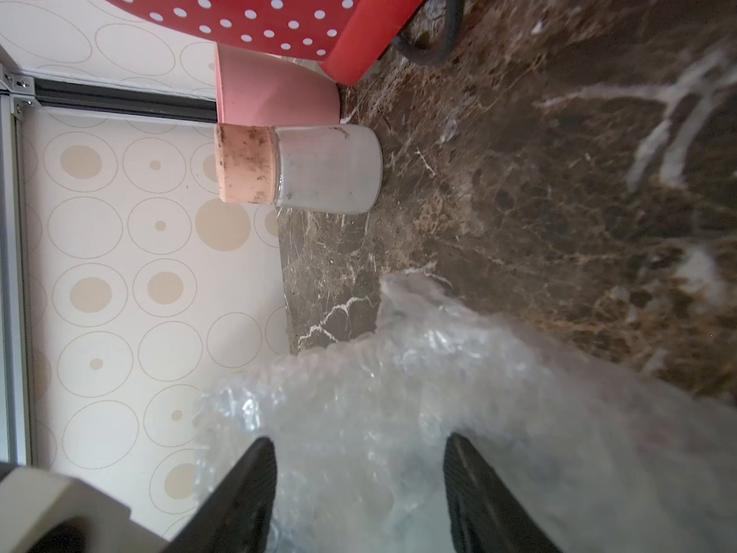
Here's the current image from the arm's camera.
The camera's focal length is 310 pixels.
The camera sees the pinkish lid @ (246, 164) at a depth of 7.6 inches.
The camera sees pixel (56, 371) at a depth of 19.6 inches.
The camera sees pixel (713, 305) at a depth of 3.4 inches.
